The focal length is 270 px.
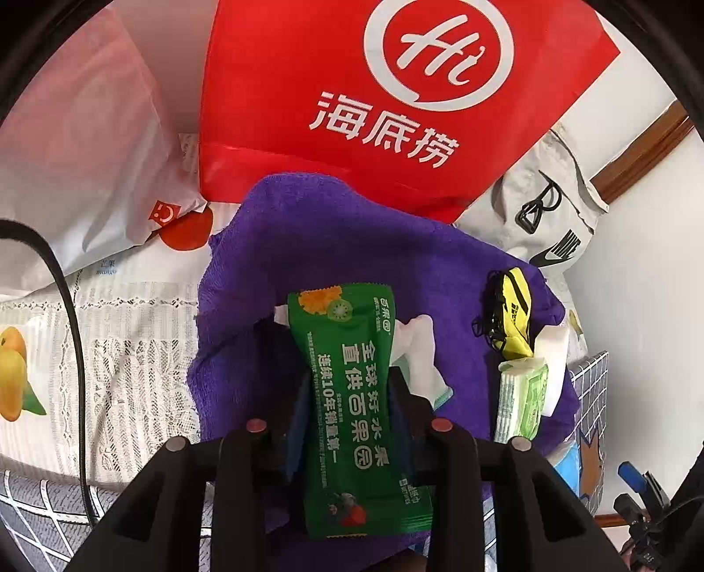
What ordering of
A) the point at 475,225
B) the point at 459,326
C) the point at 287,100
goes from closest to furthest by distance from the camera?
the point at 287,100 < the point at 459,326 < the point at 475,225

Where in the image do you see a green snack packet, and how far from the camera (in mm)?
[352,409], 106 mm

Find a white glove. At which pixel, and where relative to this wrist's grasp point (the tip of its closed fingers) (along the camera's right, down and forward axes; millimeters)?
(418,348), offset (41, -10, 20)

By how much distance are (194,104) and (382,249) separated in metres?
0.215

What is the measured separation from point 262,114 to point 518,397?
0.253 meters

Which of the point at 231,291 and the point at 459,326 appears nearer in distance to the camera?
the point at 231,291

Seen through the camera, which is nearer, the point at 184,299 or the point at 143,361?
the point at 143,361

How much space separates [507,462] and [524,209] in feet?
0.829

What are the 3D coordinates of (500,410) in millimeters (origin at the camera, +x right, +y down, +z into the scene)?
(120, 82, 177)

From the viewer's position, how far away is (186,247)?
0.152 meters

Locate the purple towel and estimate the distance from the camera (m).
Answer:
[308, 247], 0.173 m

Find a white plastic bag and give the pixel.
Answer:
[88,145]

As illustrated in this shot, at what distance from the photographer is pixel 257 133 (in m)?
0.128

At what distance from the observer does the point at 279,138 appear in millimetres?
135

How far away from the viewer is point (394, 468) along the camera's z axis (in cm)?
9.2

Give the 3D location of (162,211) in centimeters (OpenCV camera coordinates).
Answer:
(-12.5, -6.3, 14.3)

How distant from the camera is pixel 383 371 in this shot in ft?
0.371

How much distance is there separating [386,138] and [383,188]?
44mm

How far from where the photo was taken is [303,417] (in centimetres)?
9.1

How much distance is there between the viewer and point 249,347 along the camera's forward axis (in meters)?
0.114

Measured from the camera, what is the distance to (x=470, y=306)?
0.232m
